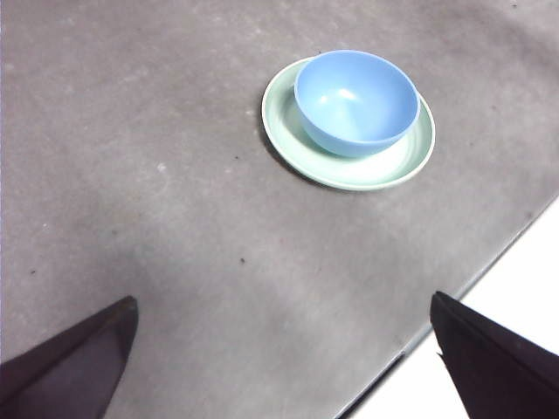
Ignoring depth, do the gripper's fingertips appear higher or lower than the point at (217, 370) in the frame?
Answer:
In the frame, the gripper's fingertips appear higher than the point at (217, 370).
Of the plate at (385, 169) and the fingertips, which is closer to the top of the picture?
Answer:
The plate at (385, 169) is closer to the top edge than the fingertips.
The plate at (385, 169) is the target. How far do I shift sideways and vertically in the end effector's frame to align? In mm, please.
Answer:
The gripper should go 111 millimetres right and 43 millimetres down.
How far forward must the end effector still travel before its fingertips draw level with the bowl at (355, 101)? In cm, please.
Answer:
Close to 39.8 centimetres.
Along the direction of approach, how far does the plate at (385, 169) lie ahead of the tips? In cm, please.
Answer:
Close to 33.0 centimetres.
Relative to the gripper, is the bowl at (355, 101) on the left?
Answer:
no
